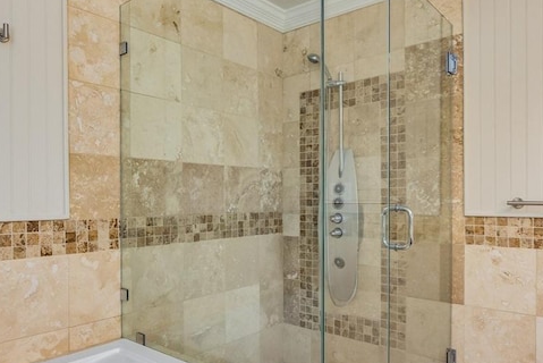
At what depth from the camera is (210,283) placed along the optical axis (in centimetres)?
171

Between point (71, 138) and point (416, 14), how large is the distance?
154 centimetres

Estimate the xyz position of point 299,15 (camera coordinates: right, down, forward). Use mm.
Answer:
(99, -586, 1507)

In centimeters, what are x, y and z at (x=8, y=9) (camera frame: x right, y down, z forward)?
(-95, -62, 149)

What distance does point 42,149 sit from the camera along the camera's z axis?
1551 mm

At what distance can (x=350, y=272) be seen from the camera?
1.56 meters

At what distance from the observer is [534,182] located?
72.4 inches

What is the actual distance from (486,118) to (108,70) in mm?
1720

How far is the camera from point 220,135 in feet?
5.71

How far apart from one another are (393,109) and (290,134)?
16.9 inches

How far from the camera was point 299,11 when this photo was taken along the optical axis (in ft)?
4.94

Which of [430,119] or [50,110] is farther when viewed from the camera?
[430,119]

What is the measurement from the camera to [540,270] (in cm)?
182

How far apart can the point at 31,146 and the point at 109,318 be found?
2.57ft

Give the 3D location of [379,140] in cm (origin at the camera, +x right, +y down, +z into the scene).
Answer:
(42, -16, 165)

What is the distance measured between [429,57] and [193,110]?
42.3 inches

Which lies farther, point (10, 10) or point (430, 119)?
point (430, 119)

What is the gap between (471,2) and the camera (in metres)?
2.04

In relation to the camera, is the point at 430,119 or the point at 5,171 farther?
the point at 430,119

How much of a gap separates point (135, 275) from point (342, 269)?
92 cm

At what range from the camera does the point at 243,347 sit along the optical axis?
1.61 meters
